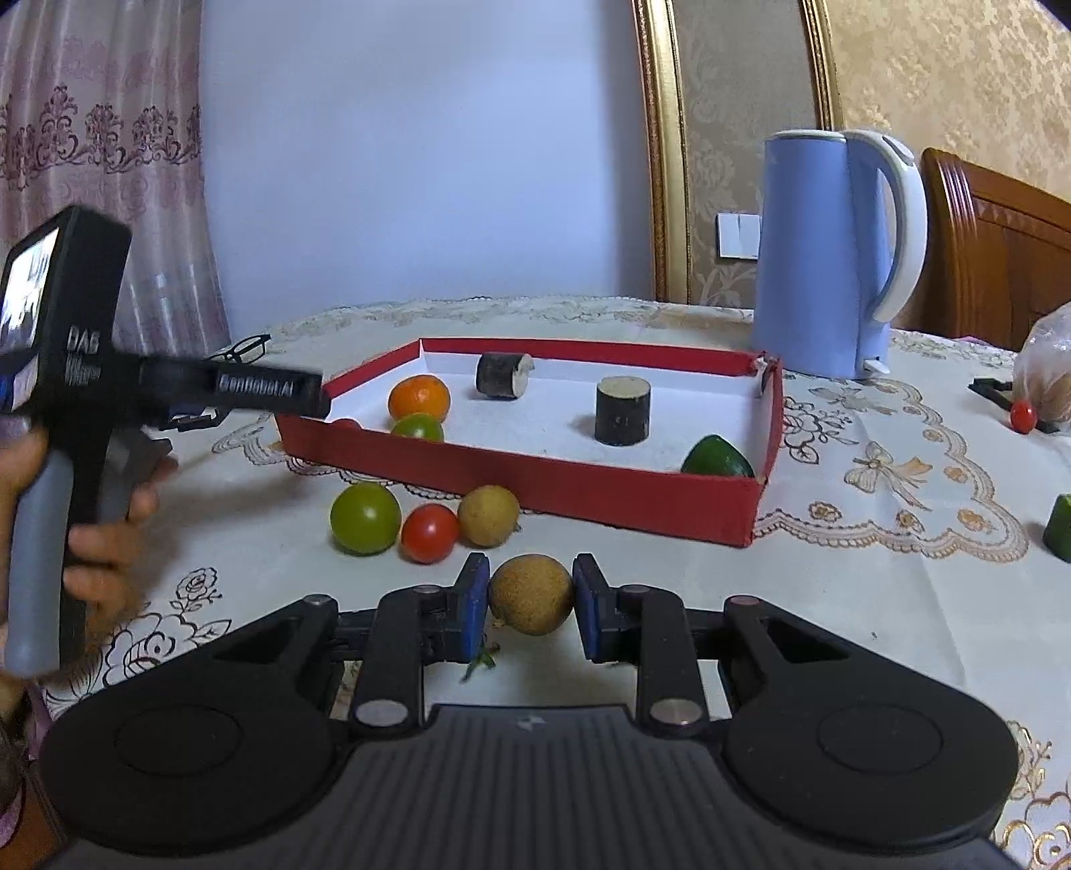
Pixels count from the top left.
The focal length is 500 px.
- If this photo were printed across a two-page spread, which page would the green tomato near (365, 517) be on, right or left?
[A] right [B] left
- B
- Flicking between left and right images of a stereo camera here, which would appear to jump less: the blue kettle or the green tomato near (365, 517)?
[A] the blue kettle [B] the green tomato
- A
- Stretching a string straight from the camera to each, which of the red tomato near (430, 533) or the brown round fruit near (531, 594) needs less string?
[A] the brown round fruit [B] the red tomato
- A
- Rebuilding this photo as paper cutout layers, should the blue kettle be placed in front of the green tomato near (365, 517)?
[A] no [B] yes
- A
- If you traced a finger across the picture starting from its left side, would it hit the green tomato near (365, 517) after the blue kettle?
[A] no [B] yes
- A
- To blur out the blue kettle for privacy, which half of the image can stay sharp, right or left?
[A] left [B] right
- A
